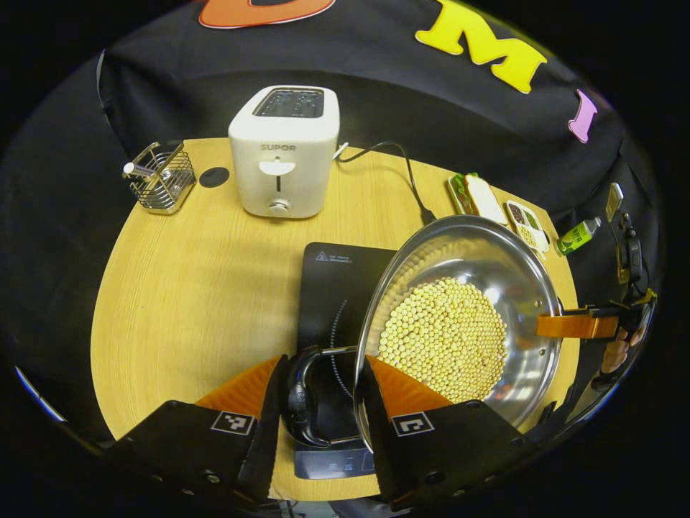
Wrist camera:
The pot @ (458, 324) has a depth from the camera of 22.5 cm.
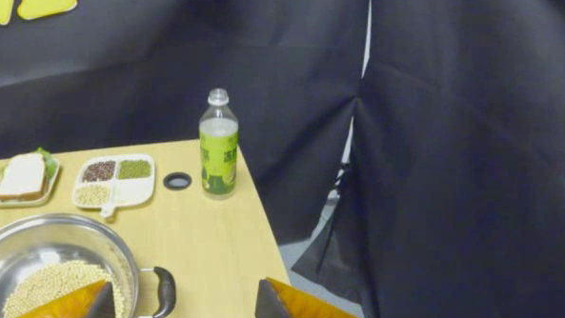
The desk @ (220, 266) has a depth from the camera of 41.5 cm.
